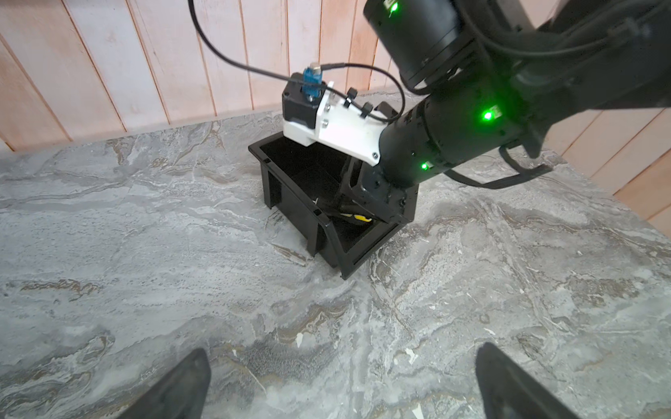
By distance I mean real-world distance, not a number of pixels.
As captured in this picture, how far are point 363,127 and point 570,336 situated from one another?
0.338 meters

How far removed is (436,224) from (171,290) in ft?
1.103

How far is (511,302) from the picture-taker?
329mm

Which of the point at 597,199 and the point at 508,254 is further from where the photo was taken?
the point at 597,199

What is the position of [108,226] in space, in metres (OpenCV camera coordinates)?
(-0.266, 0.018, 0.325)

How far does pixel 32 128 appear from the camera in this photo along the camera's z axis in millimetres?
389

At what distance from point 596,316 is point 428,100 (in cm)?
36.3

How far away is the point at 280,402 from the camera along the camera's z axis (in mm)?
244

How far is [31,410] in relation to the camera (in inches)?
8.78

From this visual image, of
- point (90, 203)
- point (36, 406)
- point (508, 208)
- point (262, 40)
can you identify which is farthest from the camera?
point (262, 40)

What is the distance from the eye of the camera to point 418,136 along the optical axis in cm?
19.1

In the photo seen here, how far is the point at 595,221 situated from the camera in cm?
43.3

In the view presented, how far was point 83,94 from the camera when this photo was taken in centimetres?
39.0

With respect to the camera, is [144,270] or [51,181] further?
[51,181]

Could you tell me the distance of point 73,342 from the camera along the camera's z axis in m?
0.253

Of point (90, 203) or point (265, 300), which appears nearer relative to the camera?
point (265, 300)

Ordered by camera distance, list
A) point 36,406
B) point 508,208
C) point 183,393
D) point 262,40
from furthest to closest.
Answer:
point 262,40
point 508,208
point 36,406
point 183,393

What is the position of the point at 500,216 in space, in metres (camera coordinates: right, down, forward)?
(0.257, 0.011, 0.411)

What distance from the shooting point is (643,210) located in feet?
1.613

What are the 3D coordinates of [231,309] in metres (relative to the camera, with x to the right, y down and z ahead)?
(-0.107, 0.097, 0.285)

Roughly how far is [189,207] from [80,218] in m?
0.115

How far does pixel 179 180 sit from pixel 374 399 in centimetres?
34.5

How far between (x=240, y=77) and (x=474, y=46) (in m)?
0.433
